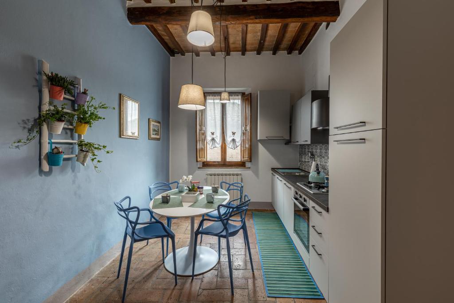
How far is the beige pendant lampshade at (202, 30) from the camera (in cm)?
180.2
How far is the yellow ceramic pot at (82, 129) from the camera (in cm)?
189.0
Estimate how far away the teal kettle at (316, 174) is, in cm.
252.9
